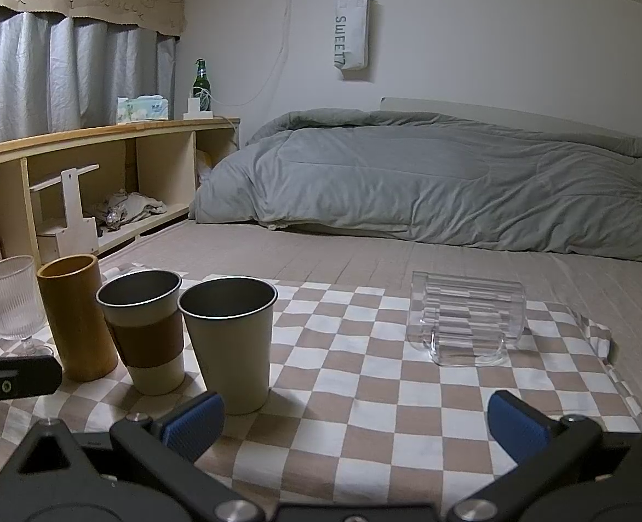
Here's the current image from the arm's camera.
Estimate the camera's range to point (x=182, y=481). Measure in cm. 6.2 centimeters
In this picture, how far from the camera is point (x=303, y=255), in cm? 100.7 centimeters
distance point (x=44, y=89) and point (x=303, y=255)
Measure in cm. 95.0 centimeters
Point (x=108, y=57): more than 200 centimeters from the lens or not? no
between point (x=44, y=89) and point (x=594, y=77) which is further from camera point (x=594, y=77)
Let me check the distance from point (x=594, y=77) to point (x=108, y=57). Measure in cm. 178.7 centimeters
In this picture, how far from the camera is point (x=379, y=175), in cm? 115.7 centimeters
